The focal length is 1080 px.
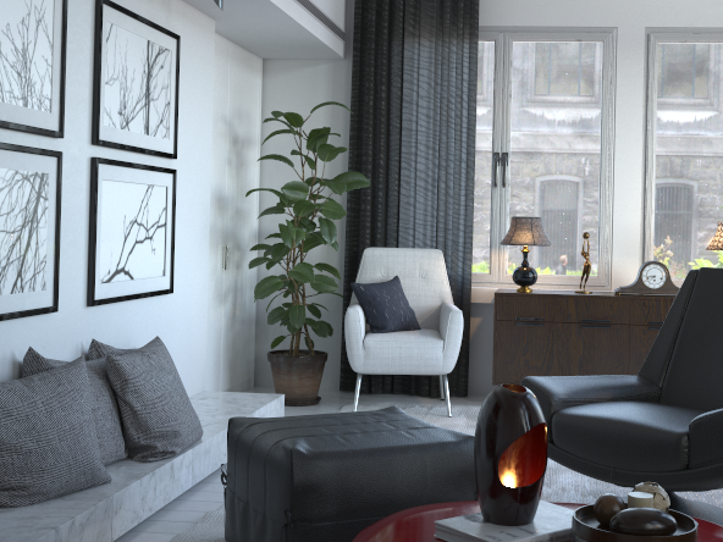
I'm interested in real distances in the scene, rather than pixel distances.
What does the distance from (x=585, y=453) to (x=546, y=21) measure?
328 centimetres

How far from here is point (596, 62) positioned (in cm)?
594

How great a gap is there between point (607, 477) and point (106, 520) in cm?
148

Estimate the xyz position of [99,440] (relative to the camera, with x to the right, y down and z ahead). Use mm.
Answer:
(-814, 526, 3510)

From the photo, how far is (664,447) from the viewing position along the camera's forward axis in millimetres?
3151

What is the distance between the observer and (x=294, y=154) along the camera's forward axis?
5.83 meters

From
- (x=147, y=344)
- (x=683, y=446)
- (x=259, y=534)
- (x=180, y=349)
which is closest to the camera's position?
(x=259, y=534)

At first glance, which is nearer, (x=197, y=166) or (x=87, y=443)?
(x=87, y=443)

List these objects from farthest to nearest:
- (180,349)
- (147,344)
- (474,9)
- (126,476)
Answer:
(474,9)
(180,349)
(147,344)
(126,476)

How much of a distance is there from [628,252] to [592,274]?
233 millimetres

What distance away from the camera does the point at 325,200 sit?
564cm

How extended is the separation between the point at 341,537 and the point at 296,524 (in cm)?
13

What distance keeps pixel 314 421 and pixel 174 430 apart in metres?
0.77

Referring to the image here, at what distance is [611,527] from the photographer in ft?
6.66

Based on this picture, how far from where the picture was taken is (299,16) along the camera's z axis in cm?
511

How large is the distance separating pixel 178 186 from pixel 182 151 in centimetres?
15

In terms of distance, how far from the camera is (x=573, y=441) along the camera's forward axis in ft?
11.2

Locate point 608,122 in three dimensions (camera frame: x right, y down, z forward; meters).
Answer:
(1.38, -0.83, 5.92)

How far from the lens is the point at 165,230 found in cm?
455

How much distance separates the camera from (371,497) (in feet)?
9.30

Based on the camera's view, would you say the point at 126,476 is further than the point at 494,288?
No

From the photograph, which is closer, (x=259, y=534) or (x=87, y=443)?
(x=259, y=534)

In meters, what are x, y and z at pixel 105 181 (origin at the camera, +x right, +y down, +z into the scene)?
(-0.91, -0.32, 3.95)
